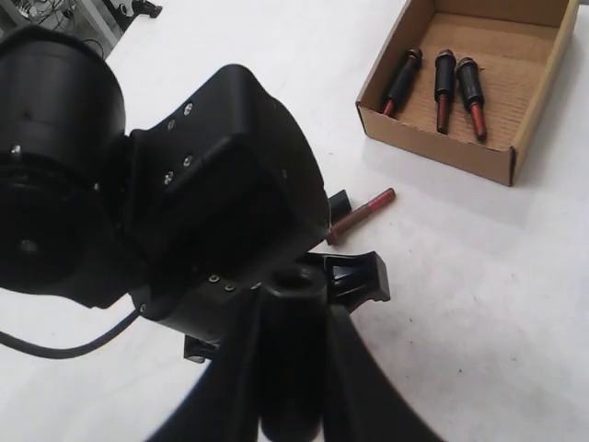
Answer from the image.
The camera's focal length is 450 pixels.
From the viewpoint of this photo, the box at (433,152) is 36.2 centimeters away.
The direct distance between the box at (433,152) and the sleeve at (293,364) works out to 29.8 centimeters.
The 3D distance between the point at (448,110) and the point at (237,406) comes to 35.8 centimeters.
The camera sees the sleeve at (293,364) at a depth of 9.7 centimeters.
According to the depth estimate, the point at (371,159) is 39.8 centimeters from the camera.
